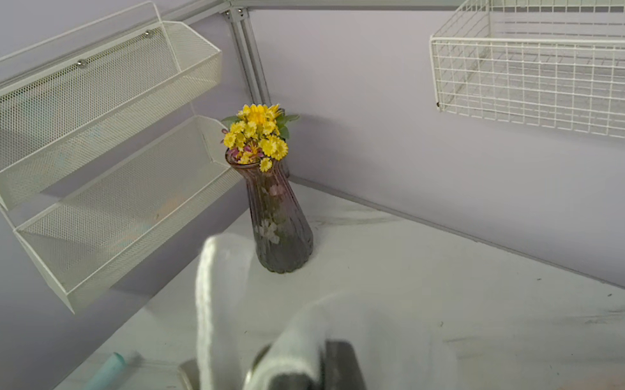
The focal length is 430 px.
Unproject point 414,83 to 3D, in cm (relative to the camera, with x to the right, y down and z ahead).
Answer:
(15.9, -16.4, 64.9)

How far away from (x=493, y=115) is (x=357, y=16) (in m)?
0.25

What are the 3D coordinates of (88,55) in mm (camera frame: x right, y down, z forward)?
(-330, -194, 607)

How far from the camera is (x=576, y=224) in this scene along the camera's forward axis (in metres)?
0.62

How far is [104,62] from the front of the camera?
0.63 m

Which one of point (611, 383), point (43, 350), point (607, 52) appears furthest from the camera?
point (43, 350)

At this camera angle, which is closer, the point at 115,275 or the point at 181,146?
the point at 115,275

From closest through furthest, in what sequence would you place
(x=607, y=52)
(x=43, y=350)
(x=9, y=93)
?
(x=607, y=52) < (x=9, y=93) < (x=43, y=350)

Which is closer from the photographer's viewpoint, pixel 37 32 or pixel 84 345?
pixel 37 32

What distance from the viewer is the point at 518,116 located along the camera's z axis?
0.57m

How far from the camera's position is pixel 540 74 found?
20.24 inches

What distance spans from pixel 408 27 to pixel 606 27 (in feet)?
0.80

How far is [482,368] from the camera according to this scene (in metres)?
0.57

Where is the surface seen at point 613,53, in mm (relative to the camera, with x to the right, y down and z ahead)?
(331, -146, 453)

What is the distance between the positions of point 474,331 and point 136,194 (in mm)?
547

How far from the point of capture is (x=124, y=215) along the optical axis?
0.71m

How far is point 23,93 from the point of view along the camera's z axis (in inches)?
22.28

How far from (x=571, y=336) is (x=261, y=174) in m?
0.46

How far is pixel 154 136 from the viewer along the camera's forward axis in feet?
2.39

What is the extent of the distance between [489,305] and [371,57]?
15.12 inches

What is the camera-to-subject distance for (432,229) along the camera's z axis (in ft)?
2.50

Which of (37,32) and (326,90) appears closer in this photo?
(37,32)
